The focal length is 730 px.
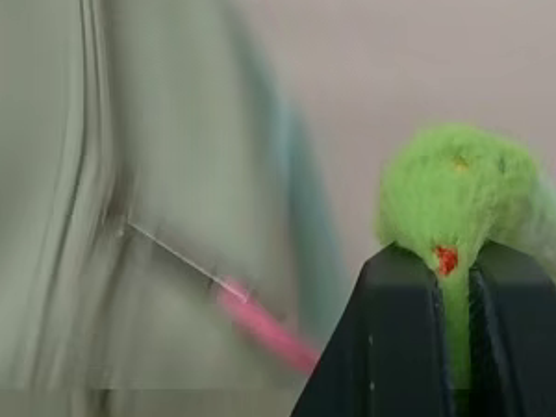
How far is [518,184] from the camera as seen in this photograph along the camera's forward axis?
0.093 metres

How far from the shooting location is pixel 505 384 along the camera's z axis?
2.57 inches

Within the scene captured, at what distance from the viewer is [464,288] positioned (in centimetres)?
8.1

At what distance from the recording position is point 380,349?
0.069 meters

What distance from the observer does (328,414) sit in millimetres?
67

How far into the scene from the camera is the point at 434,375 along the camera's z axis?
6.7 cm

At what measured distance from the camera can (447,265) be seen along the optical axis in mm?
82

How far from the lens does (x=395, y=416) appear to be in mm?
63

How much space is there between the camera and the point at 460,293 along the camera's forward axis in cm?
8.0
